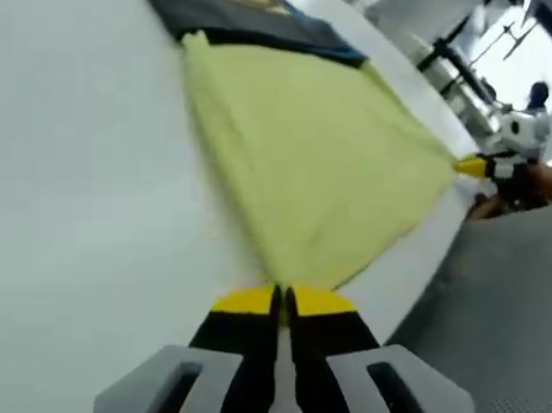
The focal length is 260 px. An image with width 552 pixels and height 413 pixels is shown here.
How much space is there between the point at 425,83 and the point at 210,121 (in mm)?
750

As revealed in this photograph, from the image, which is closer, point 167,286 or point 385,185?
point 167,286

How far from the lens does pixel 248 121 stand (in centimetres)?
19.1

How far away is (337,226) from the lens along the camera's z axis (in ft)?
0.580

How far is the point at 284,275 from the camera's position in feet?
0.473

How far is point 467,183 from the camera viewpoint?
400 mm

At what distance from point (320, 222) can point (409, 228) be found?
111 millimetres

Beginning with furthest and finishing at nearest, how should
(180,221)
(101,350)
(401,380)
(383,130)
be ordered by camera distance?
1. (383,130)
2. (180,221)
3. (101,350)
4. (401,380)

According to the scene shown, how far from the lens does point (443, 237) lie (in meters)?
0.263

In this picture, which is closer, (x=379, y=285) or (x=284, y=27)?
(x=379, y=285)

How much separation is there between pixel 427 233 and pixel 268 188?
0.191 m

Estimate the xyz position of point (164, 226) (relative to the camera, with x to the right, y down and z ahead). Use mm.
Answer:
(-60, 12, 133)

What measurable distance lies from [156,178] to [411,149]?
30.0cm

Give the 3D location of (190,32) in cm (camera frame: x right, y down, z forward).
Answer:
(-8.4, -16.5, 20.3)

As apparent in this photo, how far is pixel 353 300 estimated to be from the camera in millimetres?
167

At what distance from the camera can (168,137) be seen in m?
0.157

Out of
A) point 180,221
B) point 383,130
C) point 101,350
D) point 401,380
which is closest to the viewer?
point 401,380

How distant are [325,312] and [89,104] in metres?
0.186

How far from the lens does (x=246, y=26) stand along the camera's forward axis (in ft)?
0.834

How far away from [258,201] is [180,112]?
8.6 centimetres

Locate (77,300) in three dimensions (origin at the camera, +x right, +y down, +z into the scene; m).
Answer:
(-0.094, 0.048, 0.092)

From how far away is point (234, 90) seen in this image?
0.200 m

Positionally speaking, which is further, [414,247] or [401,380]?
[414,247]
